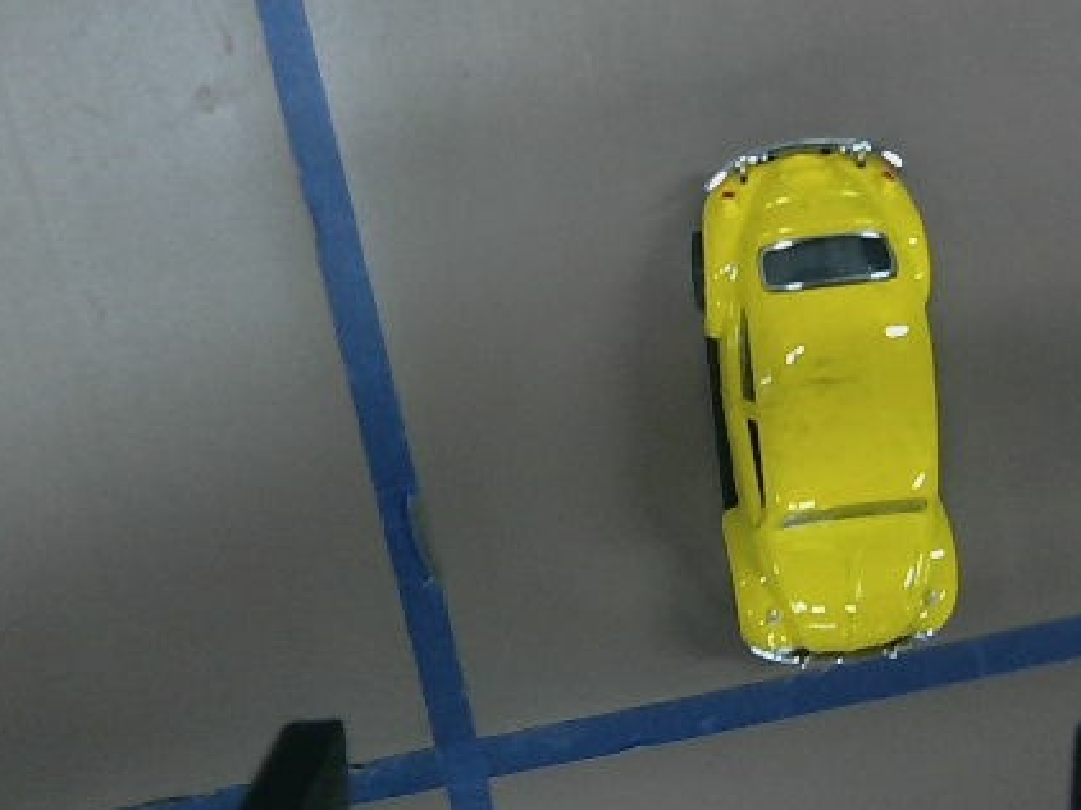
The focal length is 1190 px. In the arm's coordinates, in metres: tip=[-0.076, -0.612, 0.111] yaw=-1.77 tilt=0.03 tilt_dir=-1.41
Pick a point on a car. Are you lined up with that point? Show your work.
Car: at (813, 244)
Spot straight below the gripper: (650, 529)
Offset right in the image ~ 0.032 m
Offset up in the image ~ 0.065 m
Image right, in the arm's axes = (cos(yaw), sin(yaw)) = (cos(-1.77), sin(-1.77)) = (-0.198, -0.980)
Image up, in the arm's axes = (-sin(yaw), cos(yaw)) = (0.980, -0.198)
Move = offset right * image right + offset up * image up = 0.032 * (-0.198, -0.980) + 0.065 * (0.980, -0.198) = (0.057, -0.044) m
Target = tip + move = (-0.076, -0.612) + (0.057, -0.044) = (-0.019, -0.656) m
Distance to move = sqrt(0.057**2 + (-0.044)**2) = 0.072 m
Lined up (within 0.02 m)? 0.072 >= 0.02, so no
